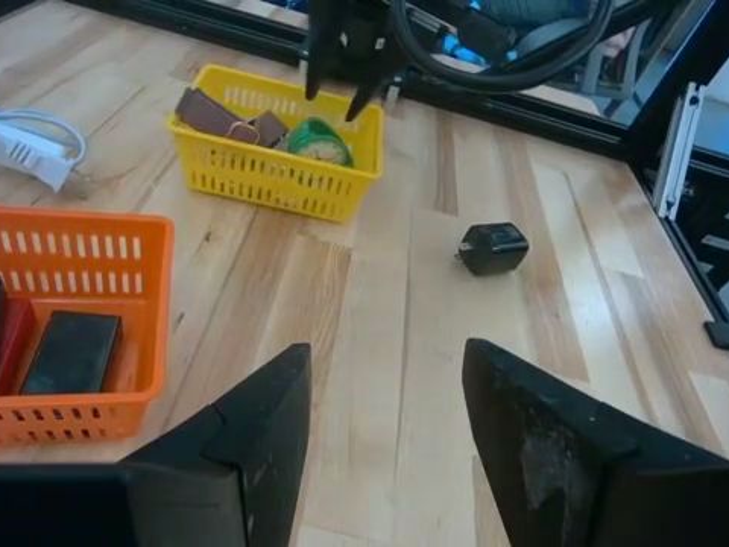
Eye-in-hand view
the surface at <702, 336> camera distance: 41.0 centimeters
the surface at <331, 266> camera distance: 35.7 centimeters
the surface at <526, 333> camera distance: 36.0 centimeters
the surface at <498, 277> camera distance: 39.8 centimeters
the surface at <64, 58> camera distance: 46.8 centimeters
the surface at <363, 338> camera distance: 31.8 centimeters
